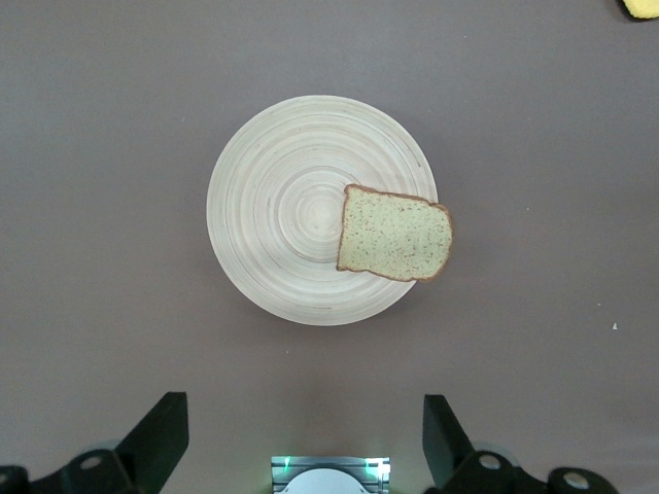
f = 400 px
- If the plate at 282,174 stays put, which way does the bread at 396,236 go to reach it, right or left?
A: right B: left
- B
- Would the robot find the bread too wide for its fingers, which open to 6 centimeters?
A: Yes B: No
- A
